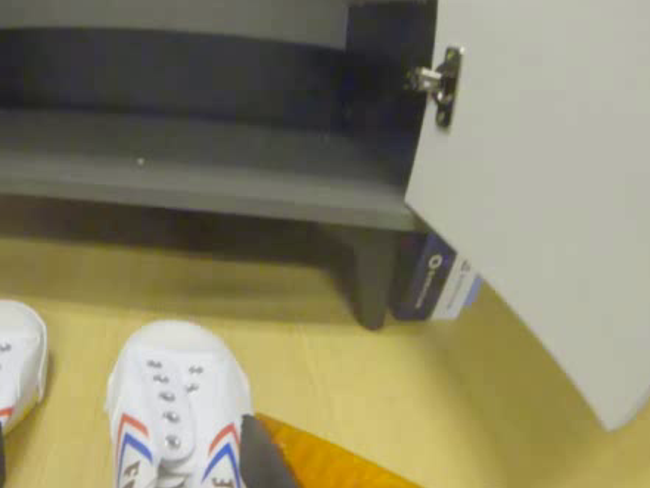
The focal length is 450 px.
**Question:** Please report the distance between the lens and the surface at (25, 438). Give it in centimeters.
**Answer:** Approximately 20.8 cm.

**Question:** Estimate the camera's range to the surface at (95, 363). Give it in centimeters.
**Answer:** Approximately 28.1 cm.

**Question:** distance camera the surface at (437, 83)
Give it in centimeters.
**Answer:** Approximately 27.3 cm.

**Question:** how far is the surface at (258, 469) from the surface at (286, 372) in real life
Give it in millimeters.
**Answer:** Approximately 203 mm.

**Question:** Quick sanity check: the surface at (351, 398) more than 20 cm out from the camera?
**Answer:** Yes.

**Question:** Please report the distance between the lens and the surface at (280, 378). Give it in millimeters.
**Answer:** Approximately 321 mm.

